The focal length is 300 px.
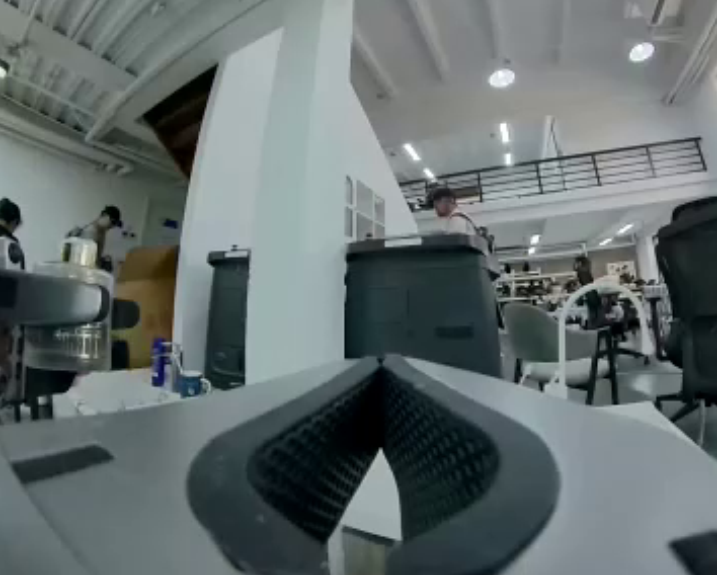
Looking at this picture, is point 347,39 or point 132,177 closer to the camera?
point 347,39

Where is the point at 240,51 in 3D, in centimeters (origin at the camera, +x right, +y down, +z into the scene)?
(-89.1, -161.2, 170.8)

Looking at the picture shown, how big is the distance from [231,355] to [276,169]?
2.774 feet

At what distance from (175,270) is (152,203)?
2.819m

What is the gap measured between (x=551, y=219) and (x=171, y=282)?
6.234 m

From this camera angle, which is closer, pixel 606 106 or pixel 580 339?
pixel 580 339

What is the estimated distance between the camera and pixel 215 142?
1.644m

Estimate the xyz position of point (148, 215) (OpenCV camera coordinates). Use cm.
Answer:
(-279.5, -82.7, 362.9)

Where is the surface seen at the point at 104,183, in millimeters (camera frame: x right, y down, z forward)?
(-3264, -1137, 3190)

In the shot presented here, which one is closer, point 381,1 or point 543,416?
point 543,416

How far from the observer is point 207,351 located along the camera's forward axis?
142.8 centimetres

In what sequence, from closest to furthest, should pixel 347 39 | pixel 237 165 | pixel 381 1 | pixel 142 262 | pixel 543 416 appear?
pixel 543 416 < pixel 347 39 < pixel 142 262 < pixel 237 165 < pixel 381 1

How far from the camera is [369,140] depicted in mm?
3157

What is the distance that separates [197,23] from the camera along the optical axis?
1.473 metres

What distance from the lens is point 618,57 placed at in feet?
11.418

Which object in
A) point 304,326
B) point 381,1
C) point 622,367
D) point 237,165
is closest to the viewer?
point 304,326

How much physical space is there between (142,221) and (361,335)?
13.055ft

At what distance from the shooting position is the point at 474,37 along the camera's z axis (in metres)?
3.956

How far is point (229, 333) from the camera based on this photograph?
1.361 meters

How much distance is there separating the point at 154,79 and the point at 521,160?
6.463m

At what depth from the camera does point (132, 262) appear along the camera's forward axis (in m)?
1.419

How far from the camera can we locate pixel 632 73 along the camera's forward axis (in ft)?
12.035

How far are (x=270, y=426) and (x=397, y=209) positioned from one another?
12.638 ft
